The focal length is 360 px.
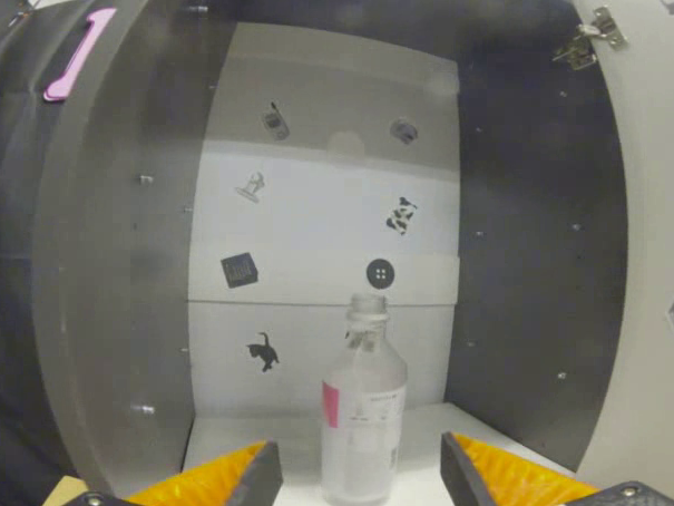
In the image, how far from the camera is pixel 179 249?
0.351 meters

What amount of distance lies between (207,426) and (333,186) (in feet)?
1.276

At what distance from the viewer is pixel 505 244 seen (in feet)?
1.349

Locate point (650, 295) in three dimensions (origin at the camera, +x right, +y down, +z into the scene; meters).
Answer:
(0.248, 0.037, 0.199)

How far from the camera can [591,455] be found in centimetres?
21.5

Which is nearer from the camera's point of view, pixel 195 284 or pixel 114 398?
pixel 114 398

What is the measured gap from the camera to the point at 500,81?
0.416 metres

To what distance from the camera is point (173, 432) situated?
0.877 ft

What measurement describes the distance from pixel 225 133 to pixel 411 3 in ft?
1.073

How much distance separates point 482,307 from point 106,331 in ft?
1.423

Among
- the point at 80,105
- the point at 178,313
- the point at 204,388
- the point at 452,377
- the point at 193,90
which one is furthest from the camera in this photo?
the point at 452,377

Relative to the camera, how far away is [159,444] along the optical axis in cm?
21.6

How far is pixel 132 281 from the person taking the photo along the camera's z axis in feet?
0.657

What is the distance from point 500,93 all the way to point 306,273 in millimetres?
396

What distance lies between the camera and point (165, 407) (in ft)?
0.844

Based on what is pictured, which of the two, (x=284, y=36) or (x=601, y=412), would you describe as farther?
(x=284, y=36)

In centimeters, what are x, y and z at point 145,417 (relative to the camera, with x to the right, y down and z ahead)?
(-13.6, 12.8, 19.7)
